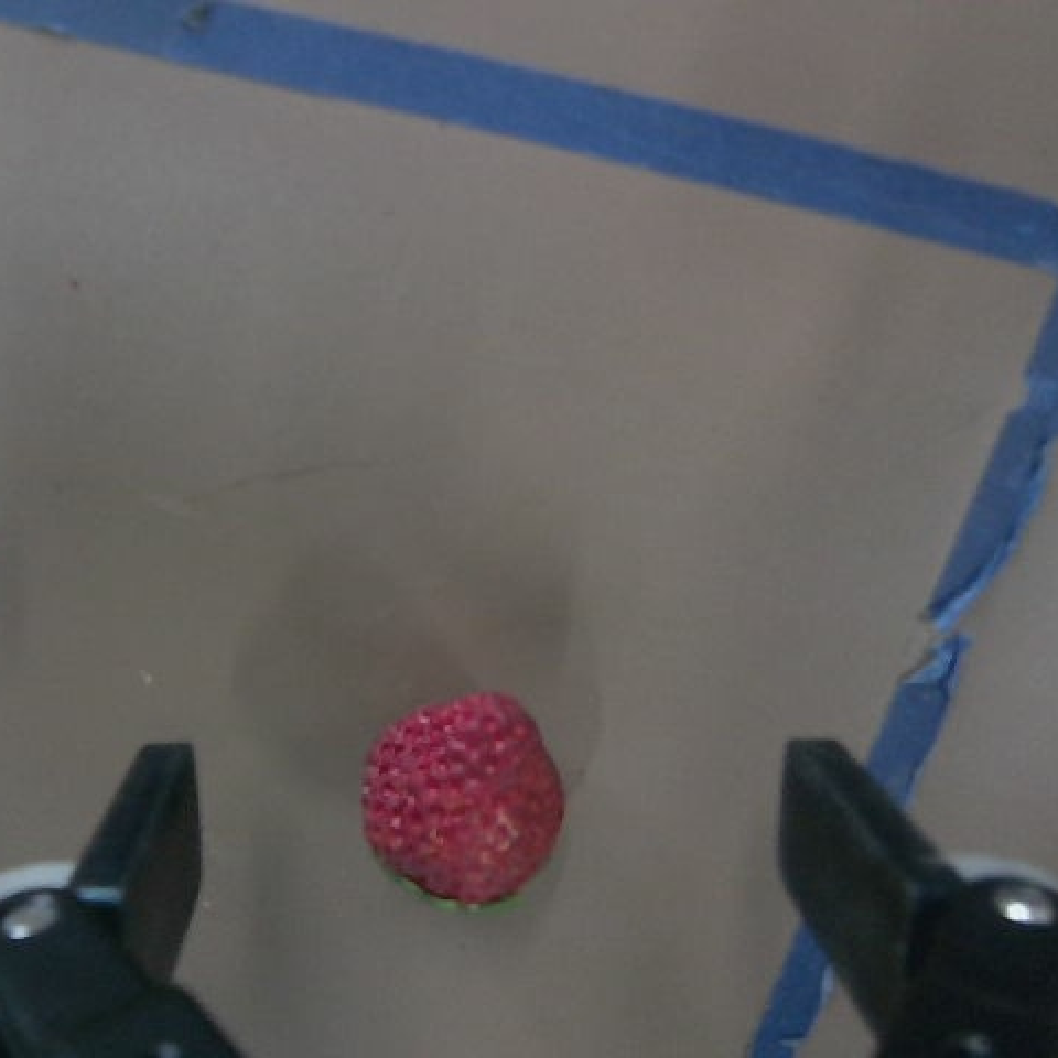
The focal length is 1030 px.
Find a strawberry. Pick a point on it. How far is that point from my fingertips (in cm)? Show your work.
Where the fingertips would meet: at (486, 776), depth ≈ 15.9 cm
Strawberry: at (461, 794), depth ≈ 15.3 cm
Forward = object depth − fingertip depth = 15.3 − 15.9 = -0.6 cm
Right of the fingertips ≈ -0.4 cm
Down from the fingertips ≈ 0.1 cm
Total distance = √(forward² + right² + down²) = √((-0.6)² + (-0.4)² + 0.1²) = 0.7 cm
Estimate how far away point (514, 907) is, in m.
0.186
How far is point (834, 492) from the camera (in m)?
0.164
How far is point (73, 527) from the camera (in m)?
0.170
